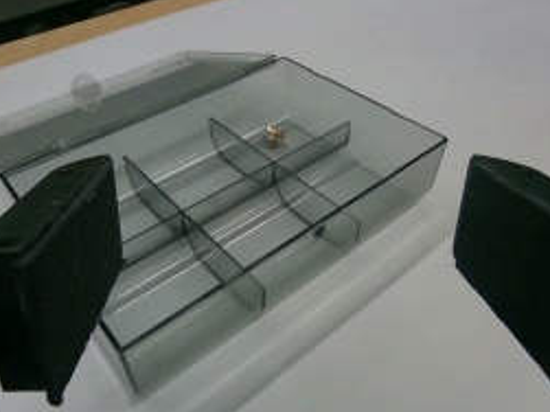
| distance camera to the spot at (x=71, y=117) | 13.1 inches |
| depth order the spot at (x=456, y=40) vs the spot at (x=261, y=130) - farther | the spot at (x=456, y=40) |
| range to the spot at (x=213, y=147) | 11.9 inches |
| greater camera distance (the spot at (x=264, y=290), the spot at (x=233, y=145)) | the spot at (x=233, y=145) |
